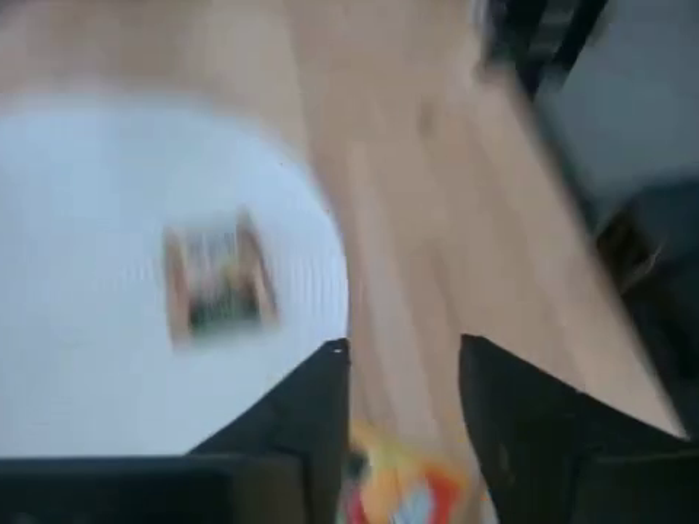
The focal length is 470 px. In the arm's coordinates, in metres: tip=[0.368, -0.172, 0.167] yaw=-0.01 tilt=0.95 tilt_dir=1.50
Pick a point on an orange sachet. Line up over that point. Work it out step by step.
Orange sachet: at (395, 488)
Going straight down, the gripper lands at: (348, 480)
Gap right in the image: about 0.024 m
Gap up in the image: about -0.004 m
Image right, in the arm's axes = (cos(yaw), sin(yaw)) = (cos(-0.01), sin(-0.01)) = (1.000, -0.010)
Image up, in the arm's axes = (-sin(yaw), cos(yaw)) = (0.010, 1.000)
Move = gap right * image right + gap up * image up = 0.024 * (1.000, -0.010) + (-0.004) * (0.010, 1.000) = (0.024, -0.004) m
New position = tip + move = (0.368, -0.172) + (0.024, -0.004) = (0.392, -0.176) m
Distance to move = sqrt(0.024^2 + (-0.004)^2) = 0.024 m
Lined up to begin with (within 0.02 m)? 0.024 >= 0.02, so no
